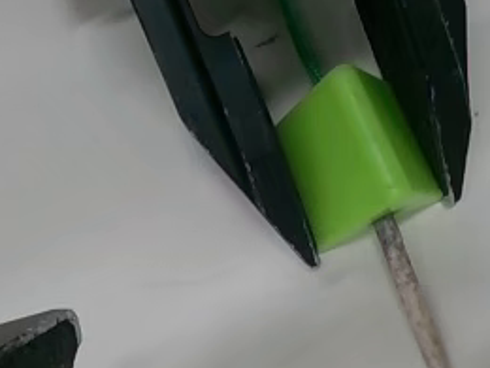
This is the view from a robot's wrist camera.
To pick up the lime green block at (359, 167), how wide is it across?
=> 2.6 centimeters
